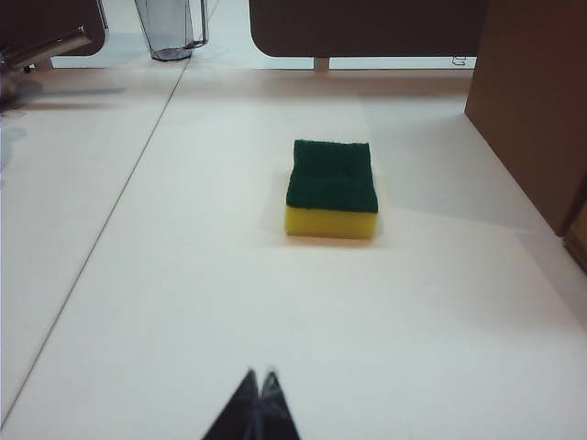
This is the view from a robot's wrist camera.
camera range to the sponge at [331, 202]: 31.1 cm
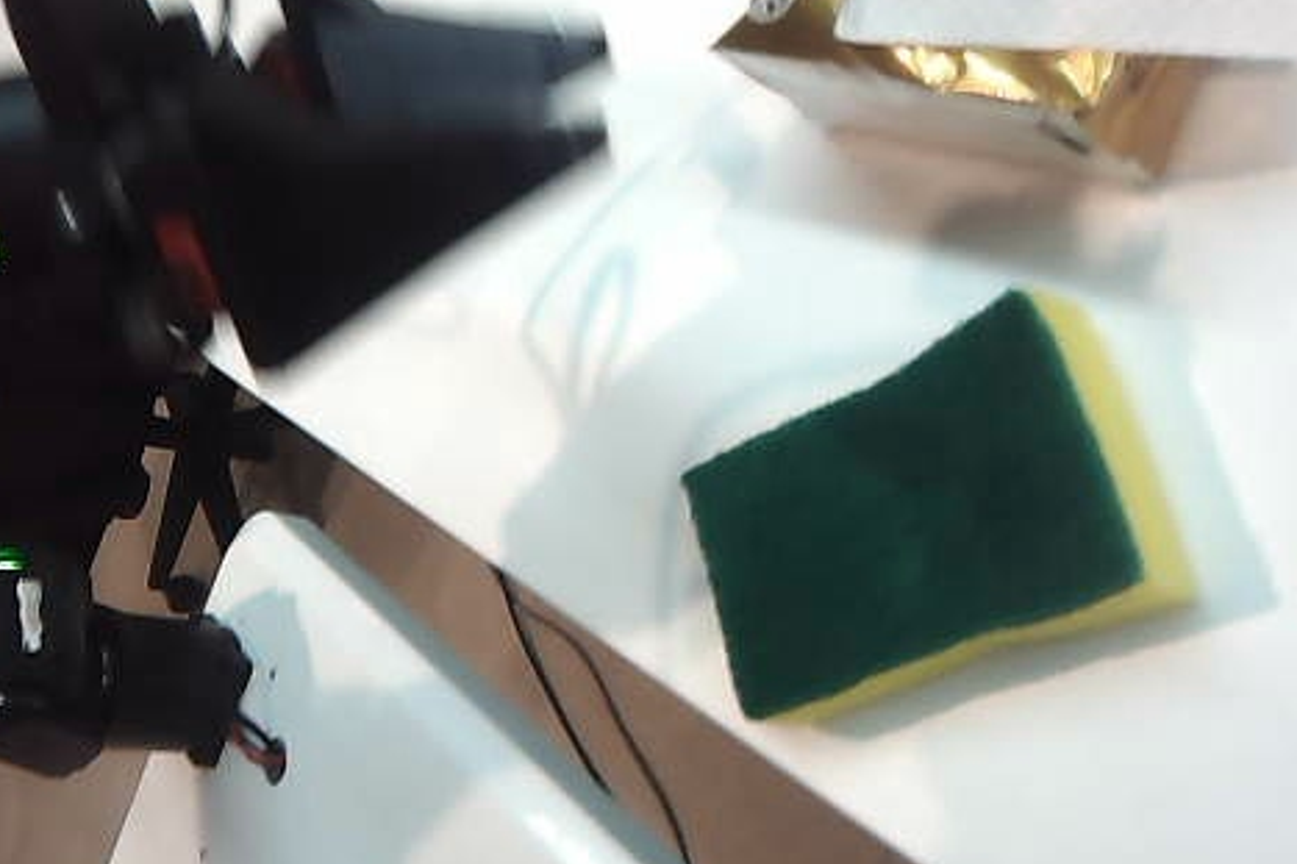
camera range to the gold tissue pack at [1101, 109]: 25.2 cm
